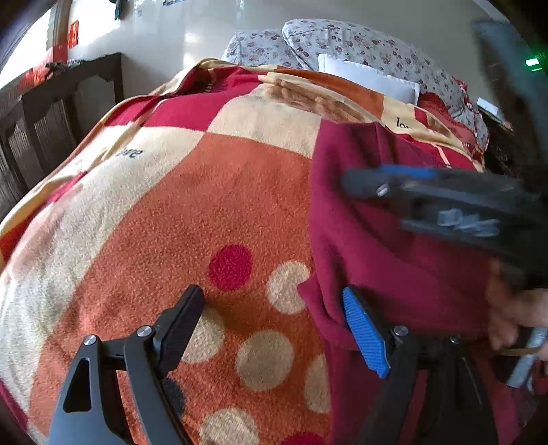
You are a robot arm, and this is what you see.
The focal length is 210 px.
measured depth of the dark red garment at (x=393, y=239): 13.1cm
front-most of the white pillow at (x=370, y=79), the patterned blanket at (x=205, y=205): The patterned blanket
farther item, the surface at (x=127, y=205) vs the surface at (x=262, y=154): The surface at (x=262, y=154)
